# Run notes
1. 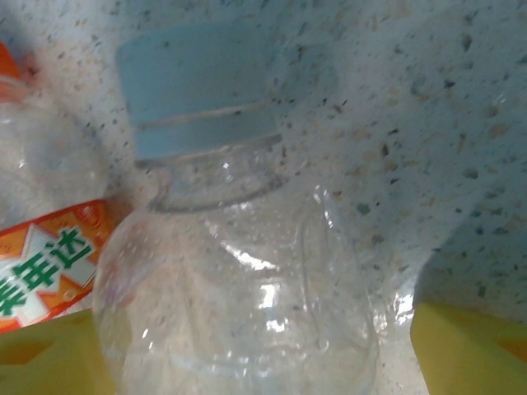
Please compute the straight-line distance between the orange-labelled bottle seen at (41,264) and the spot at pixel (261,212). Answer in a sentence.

The vector from the orange-labelled bottle seen at (41,264) to the spot at pixel (261,212) has a length of 7 cm.

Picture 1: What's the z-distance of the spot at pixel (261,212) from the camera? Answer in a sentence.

Measured from the camera, the spot at pixel (261,212) is 10 cm away.

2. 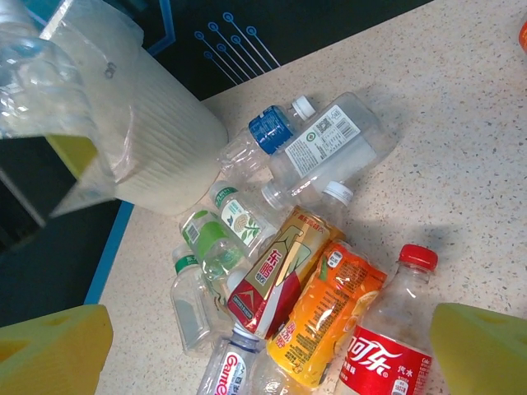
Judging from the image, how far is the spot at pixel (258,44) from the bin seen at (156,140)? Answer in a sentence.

Going straight from the spot at pixel (258,44) to the bin seen at (156,140) covers 25 cm.

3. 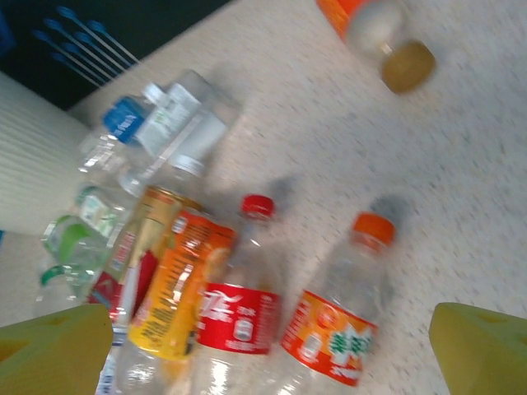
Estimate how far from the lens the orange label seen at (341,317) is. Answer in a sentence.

From where the picture was taken, the orange label seen at (341,317) is about 20 cm away.

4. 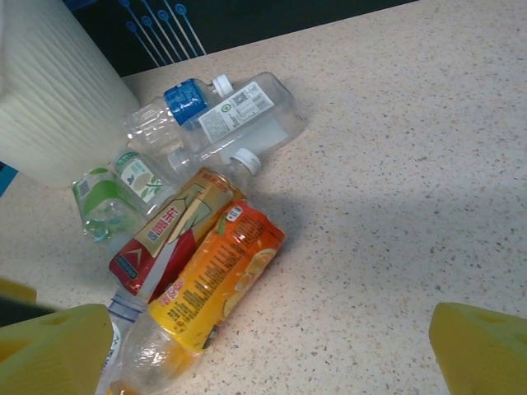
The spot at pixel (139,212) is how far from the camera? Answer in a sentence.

The camera sees the spot at pixel (139,212) at a depth of 35 cm.

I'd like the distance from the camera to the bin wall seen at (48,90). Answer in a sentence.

The bin wall seen at (48,90) appears at a camera distance of 41 cm.

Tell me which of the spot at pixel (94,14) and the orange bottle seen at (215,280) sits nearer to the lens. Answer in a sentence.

Looking at the spot at pixel (94,14) and the orange bottle seen at (215,280), the camera sits closer to the orange bottle seen at (215,280).

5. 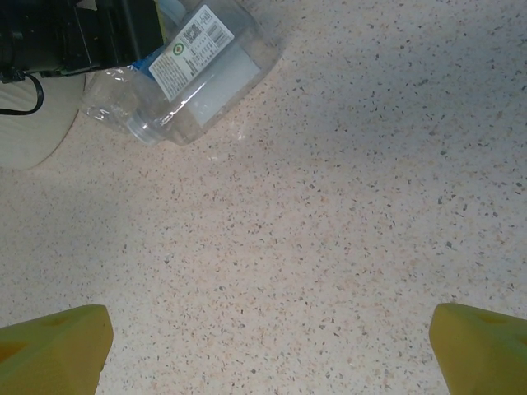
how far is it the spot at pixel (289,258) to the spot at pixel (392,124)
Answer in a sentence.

From the spot at pixel (289,258) to the spot at pixel (392,124) it is 14 cm.

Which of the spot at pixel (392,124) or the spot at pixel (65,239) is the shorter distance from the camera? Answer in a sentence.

Comparing the spot at pixel (392,124) with the spot at pixel (65,239), the nearer to the camera is the spot at pixel (392,124).

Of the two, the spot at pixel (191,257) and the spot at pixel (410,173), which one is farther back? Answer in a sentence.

Looking at the spot at pixel (191,257) and the spot at pixel (410,173), the one further back is the spot at pixel (191,257).

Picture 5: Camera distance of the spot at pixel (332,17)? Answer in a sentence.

The distance from the camera to the spot at pixel (332,17) is 30 cm.

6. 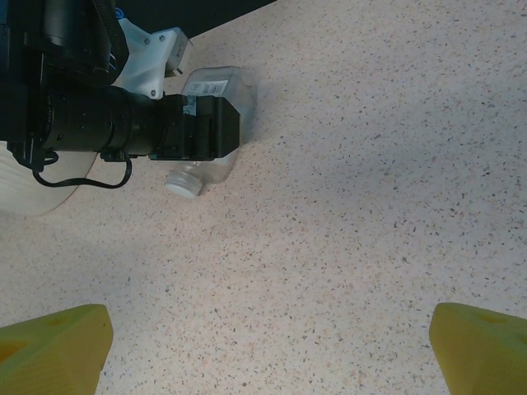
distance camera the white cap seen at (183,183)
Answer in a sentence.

In this image, the depth of the white cap seen at (183,183) is roughly 37 cm.

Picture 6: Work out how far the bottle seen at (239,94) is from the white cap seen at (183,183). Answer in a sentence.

In the real scene, the bottle seen at (239,94) and the white cap seen at (183,183) are separated by 12 cm, point to point.

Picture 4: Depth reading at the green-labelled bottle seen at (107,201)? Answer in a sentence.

From the lens, the green-labelled bottle seen at (107,201) is about 37 cm away.

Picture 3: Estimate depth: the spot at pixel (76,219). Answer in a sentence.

From where the picture was taken, the spot at pixel (76,219) is about 41 cm away.

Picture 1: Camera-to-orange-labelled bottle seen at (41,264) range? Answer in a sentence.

Relative to the camera, the orange-labelled bottle seen at (41,264) sits at a depth of 10 cm.

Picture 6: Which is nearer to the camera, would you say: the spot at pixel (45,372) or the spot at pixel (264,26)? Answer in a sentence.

Comparing the spot at pixel (45,372) with the spot at pixel (264,26), the nearer to the camera is the spot at pixel (45,372).

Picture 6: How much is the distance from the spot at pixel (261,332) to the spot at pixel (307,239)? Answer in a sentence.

Measured point to point, the spot at pixel (261,332) and the spot at pixel (307,239) are 10 cm apart.

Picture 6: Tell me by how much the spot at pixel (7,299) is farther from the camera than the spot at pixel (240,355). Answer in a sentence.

The depth gap between the spot at pixel (240,355) and the farther spot at pixel (7,299) is 18 cm.

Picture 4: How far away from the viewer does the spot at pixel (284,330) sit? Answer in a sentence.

From where the picture was taken, the spot at pixel (284,330) is about 27 cm away.

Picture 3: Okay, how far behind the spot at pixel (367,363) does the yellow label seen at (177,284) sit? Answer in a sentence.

The distance from the camera to the yellow label seen at (177,284) minus the distance to the spot at pixel (367,363) comes out to 5 cm.

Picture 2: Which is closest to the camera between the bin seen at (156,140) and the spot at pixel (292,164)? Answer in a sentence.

The bin seen at (156,140) and the spot at pixel (292,164) differ in depth, and the closer of them is the spot at pixel (292,164).

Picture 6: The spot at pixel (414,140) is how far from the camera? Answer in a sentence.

The range from the camera to the spot at pixel (414,140) is 31 cm.

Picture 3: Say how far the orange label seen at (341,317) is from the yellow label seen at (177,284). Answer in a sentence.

The straight-line distance between the orange label seen at (341,317) and the yellow label seen at (177,284) is 14 cm.

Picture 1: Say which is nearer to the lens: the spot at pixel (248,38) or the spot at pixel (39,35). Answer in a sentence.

Of the spot at pixel (248,38) and the spot at pixel (39,35), the one in front from the camera's view is the spot at pixel (248,38).

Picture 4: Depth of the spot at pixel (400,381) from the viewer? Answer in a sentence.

The z-distance from the camera to the spot at pixel (400,381) is 23 cm.

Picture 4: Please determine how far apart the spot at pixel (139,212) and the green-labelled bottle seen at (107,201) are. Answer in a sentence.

Measured point to point, the spot at pixel (139,212) and the green-labelled bottle seen at (107,201) are 5 cm apart.

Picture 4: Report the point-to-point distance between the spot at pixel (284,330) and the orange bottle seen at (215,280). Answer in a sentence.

Measured in 3D, the distance from the spot at pixel (284,330) to the orange bottle seen at (215,280) is 7 cm.

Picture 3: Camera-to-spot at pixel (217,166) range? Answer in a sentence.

Along the camera's viewing axis, the spot at pixel (217,166) is 38 cm out.

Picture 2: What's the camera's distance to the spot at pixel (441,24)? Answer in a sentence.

Along the camera's viewing axis, the spot at pixel (441,24) is 41 cm out.

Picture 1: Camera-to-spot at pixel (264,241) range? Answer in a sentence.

The camera is separated from the spot at pixel (264,241) by 10 cm.

